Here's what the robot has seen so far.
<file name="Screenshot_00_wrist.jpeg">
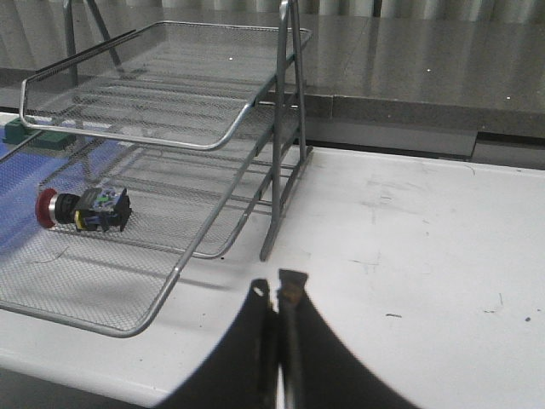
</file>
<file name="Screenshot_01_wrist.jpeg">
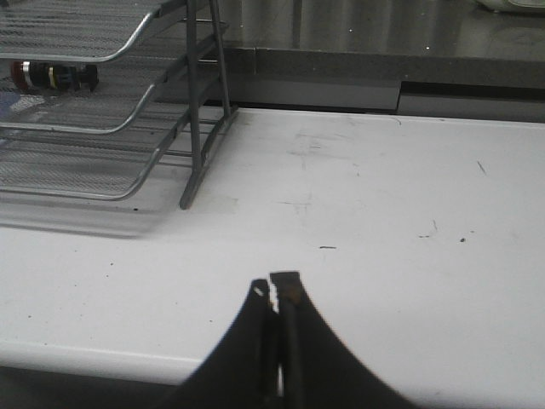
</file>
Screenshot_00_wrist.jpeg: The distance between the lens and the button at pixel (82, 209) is 38.2cm.
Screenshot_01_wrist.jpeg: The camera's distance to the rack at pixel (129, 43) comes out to 34.1cm.
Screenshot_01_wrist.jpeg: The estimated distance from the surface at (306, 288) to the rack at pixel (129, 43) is 24.6cm.
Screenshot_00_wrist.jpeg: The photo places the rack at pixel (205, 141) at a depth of 40.1cm.
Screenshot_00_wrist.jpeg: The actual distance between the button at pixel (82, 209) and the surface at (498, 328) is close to 40.7cm.
